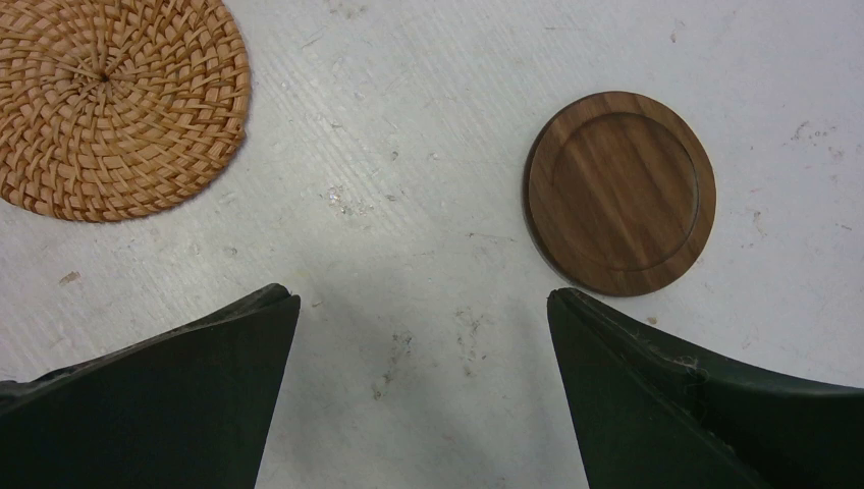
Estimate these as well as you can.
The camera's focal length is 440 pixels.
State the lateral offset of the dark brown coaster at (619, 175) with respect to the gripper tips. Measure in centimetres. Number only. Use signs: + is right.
8.6
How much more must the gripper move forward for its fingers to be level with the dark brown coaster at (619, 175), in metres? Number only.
0.063
